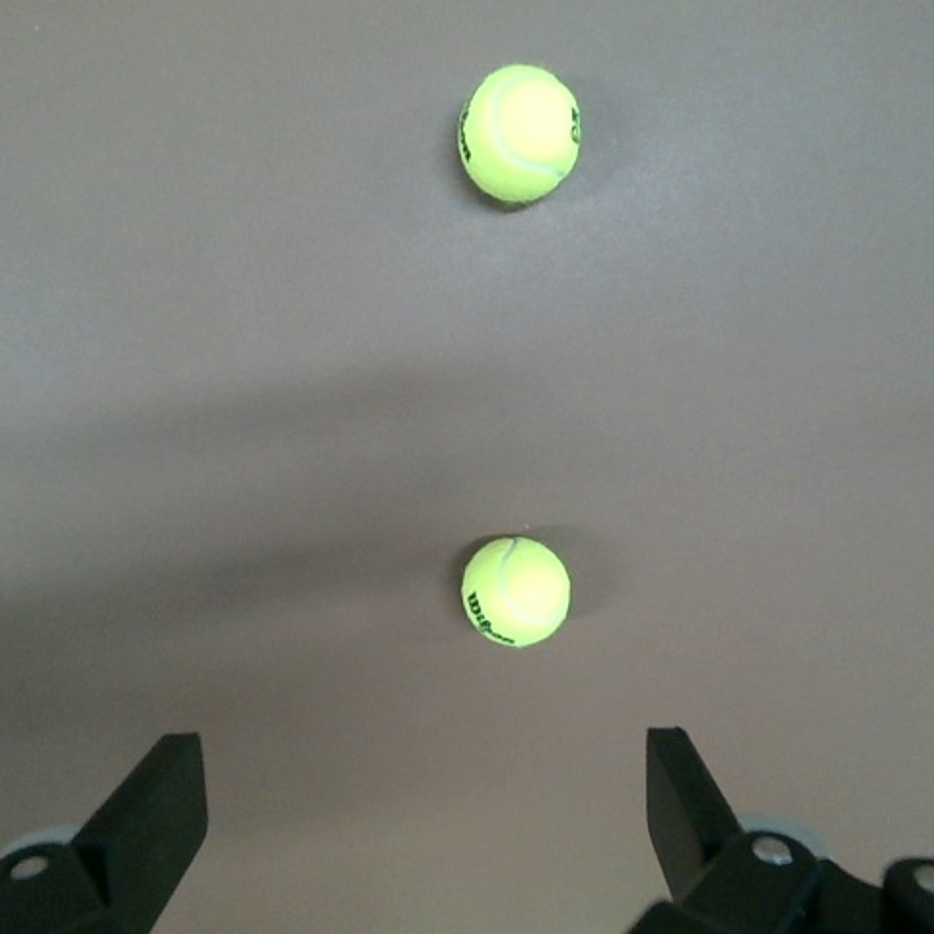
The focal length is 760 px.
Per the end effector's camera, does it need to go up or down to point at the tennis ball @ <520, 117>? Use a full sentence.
To face the tennis ball @ <520, 117> head-on, the arm should shift in its camera frame up.
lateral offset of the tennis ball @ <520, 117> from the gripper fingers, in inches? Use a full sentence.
Laterally, the tennis ball @ <520, 117> lies away from the gripper tips by 1.4 inches right.
